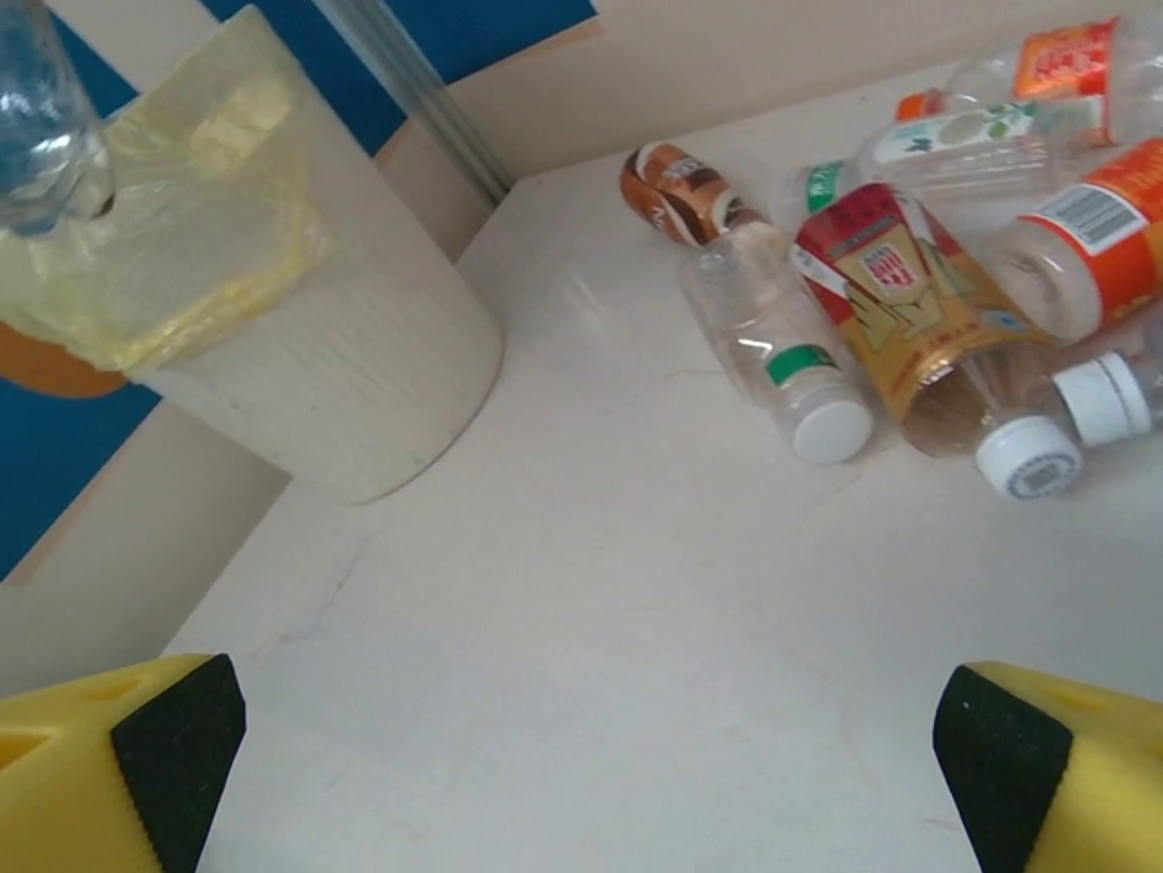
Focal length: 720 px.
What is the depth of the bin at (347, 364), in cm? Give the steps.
True size: about 29.4 cm
Opposite edges: (109, 141), (402, 483)
Apparent size = sqrt((402 - 109)^2 + (483 - 141)^2) = 450 px
Depth = focal length * true size / apparent size = 720 * 29.4 / 450 = 47.0 cm
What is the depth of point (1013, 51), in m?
0.38
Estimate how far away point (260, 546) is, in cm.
65.8
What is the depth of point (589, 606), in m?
0.39
